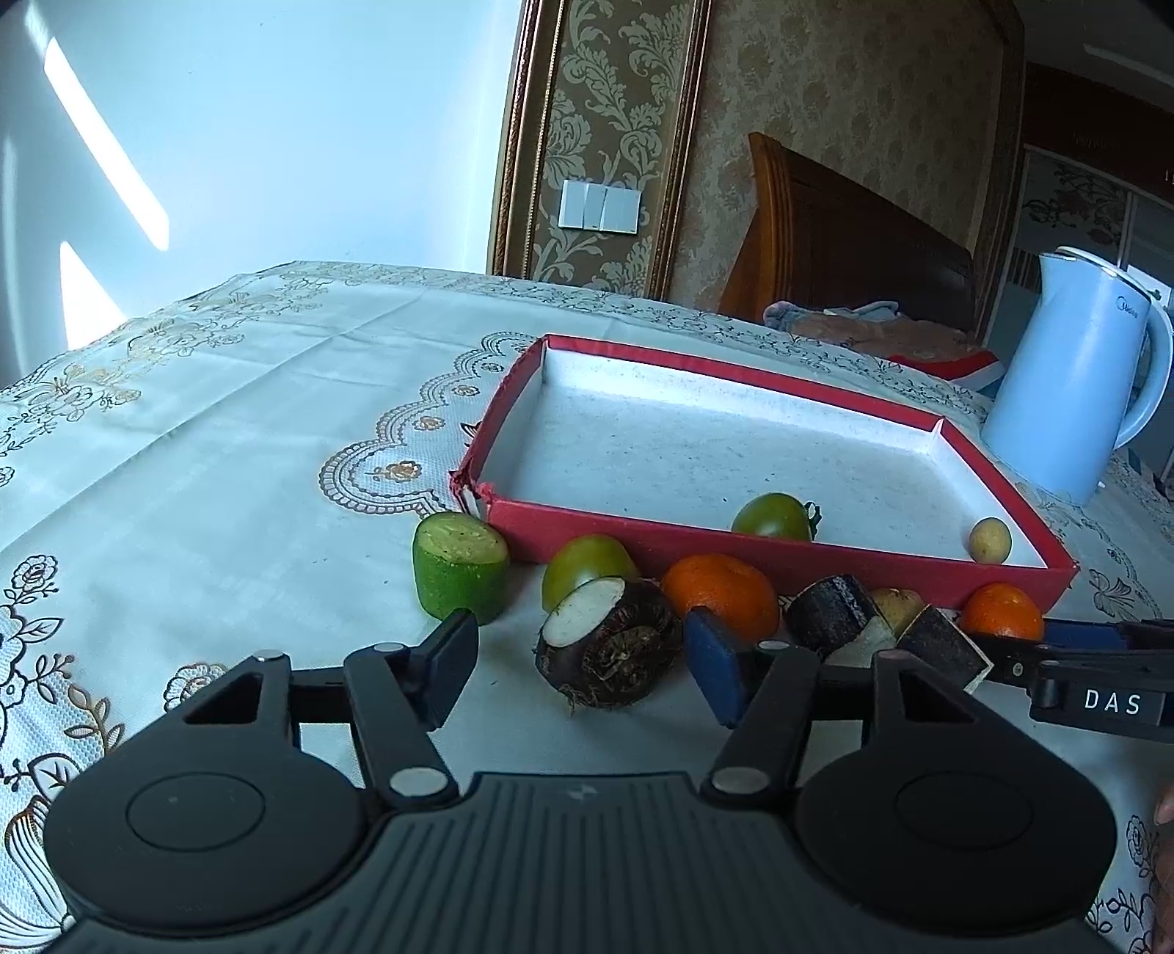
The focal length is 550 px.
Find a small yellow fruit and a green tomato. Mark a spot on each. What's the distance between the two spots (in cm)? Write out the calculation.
Small yellow fruit: pixel (988, 538), depth ≈ 24.8 cm
Green tomato: pixel (588, 558), depth ≈ 18.0 cm
Difference across the image ≈ 22.9 cm
Depth difference = 24.8 − 18.0 = 6.8 cm
Distance = √(difference across the image² + depth difference²) = √(22.9² + 6.8²) = 23.9 cm
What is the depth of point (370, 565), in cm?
20.0
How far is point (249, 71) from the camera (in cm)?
54.1
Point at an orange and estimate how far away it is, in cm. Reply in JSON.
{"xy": [715, 581], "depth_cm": 17.5}
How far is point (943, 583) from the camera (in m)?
0.209
